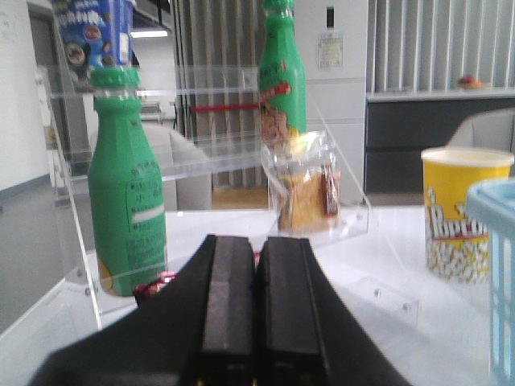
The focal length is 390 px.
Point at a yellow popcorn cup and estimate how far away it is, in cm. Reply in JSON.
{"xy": [456, 239], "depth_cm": 56.3}
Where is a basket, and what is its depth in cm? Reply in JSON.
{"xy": [491, 199], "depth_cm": 33.7}
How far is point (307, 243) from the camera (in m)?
0.111
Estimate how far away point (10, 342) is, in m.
0.467
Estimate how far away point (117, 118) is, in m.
0.343
